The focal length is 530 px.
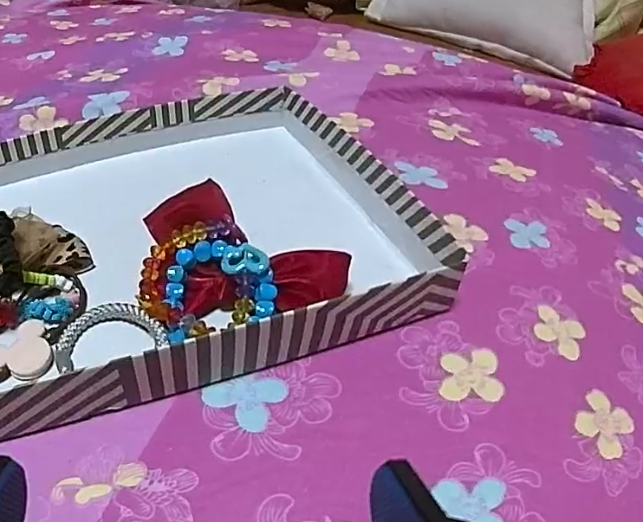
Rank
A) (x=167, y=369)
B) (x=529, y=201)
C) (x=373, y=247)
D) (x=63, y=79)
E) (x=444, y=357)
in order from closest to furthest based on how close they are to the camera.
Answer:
(x=167, y=369) → (x=444, y=357) → (x=373, y=247) → (x=529, y=201) → (x=63, y=79)

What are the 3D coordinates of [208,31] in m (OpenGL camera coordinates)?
(-0.135, 0.310, -0.652)

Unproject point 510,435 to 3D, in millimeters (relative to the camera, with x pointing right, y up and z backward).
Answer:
(96, -81, -239)

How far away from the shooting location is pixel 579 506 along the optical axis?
212 mm

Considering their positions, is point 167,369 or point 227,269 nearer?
point 167,369

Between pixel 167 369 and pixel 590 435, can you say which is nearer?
pixel 167 369

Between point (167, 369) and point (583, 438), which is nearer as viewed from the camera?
point (167, 369)

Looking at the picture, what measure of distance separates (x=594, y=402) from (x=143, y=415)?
239 mm

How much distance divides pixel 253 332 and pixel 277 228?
0.12m

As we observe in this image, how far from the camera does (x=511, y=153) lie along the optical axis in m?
0.47

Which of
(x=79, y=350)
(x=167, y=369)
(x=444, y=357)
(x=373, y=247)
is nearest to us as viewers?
(x=167, y=369)

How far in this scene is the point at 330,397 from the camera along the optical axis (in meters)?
0.24

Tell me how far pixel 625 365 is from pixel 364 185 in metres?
0.20

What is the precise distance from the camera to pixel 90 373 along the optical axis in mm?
193

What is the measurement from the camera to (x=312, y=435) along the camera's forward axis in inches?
8.90

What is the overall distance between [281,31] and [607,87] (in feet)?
1.63

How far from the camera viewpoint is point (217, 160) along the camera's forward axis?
15.20 inches

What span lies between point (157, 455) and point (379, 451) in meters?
0.10

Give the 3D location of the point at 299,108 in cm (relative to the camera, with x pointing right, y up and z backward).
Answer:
(-1.4, 12.0, -40.6)

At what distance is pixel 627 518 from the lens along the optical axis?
0.684ft

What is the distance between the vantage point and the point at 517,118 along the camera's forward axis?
1.760 feet

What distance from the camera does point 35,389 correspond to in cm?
18.4

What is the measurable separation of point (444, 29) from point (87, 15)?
596 mm
